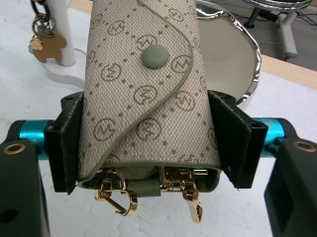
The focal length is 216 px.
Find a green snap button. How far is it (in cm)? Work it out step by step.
Location: (154, 55)
Endpoints: (141, 56), (168, 56)
Span in pixels = 168 - 141 = 27 px
Actual span ≈ 1.2 cm
Distance from the camera = focal length · actual span / span in pixels = 216 · 1.2 / 27 = 9.6 cm
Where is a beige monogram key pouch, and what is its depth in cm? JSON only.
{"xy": [144, 93], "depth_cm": 8.9}
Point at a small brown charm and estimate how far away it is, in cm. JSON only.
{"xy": [48, 46], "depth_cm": 25.4}
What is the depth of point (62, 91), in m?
0.271
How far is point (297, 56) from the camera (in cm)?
139.3
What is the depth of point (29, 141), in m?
0.076
